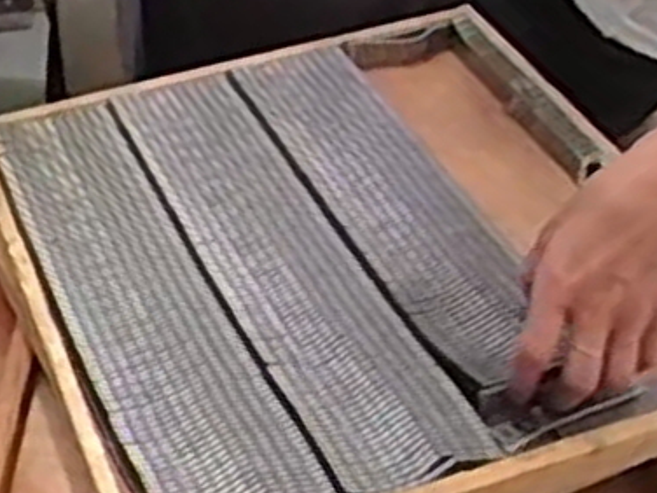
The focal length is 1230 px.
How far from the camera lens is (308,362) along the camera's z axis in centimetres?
69.5

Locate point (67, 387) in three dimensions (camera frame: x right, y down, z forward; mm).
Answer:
(-144, 78, 668)

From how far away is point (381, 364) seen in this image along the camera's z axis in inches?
27.35

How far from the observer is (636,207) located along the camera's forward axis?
660 mm

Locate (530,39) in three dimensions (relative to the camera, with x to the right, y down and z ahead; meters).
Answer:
(0.163, -0.171, 1.048)

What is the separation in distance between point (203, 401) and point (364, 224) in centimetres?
17.2

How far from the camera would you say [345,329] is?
2.342ft

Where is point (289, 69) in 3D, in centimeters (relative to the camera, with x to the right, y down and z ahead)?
(-2.9, -12.8, 89.4)

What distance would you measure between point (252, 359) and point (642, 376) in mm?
209

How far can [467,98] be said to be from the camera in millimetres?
916

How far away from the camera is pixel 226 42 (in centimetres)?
98.9

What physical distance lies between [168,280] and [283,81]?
21.6 cm

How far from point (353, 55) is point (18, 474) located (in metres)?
0.409

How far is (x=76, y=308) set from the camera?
2.321 feet

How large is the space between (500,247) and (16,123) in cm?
33.5

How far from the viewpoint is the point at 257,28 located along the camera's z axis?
1007 mm

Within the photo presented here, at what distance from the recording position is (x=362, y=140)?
840mm

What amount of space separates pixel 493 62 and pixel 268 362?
1.136ft
